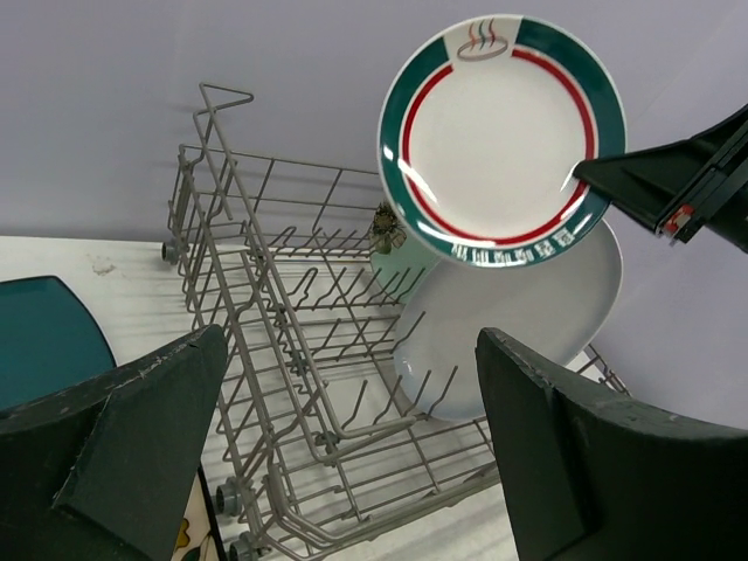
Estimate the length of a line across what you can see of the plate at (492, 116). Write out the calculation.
Physical span ≈ 16.5 cm
Opposite edges: (384, 106), (575, 163)
Span in the image = √((575 - 384)² + (163 - 106)²) = 199 px
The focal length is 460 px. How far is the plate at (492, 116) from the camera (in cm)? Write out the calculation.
Depth = focal length × physical span / span in the image = 460 × 16.5 / 199 = 38.1 cm
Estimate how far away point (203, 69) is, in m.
0.50
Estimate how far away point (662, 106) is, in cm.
84.6
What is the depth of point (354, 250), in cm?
78.4
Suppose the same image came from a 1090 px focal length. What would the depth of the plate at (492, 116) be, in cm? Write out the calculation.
Depth = focal length × physical span / span in the image = 1090 × 16.5 / 199 = 90.4 cm
